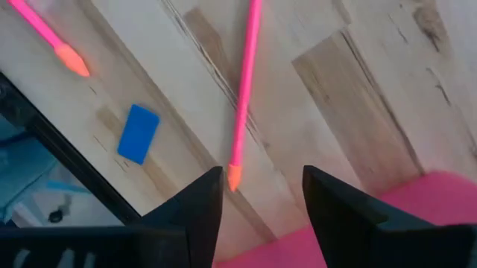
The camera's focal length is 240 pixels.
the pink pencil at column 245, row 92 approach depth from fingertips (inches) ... 2.8
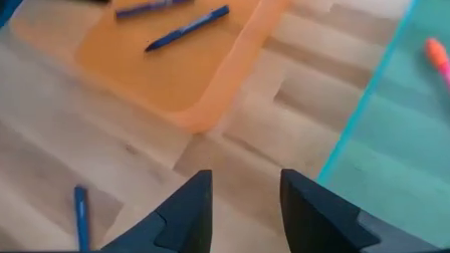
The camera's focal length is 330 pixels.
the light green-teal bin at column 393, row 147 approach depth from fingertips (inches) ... 5.2
